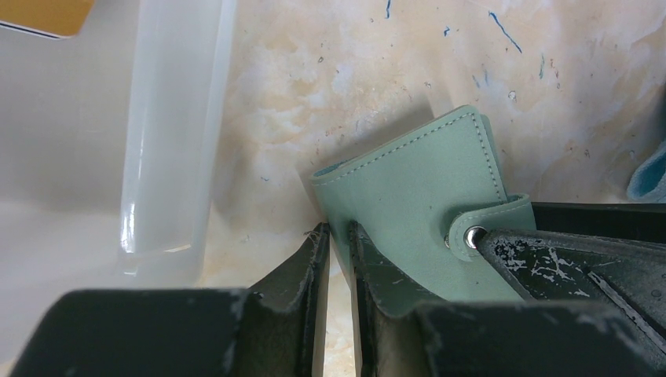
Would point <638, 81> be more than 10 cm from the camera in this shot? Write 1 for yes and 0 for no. 1
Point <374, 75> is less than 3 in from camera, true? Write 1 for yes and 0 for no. 0
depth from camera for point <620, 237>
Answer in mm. It's 143 mm away.
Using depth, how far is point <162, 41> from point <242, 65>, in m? It comes to 0.029 m.
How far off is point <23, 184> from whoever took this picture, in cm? It's about 12.2 cm away.
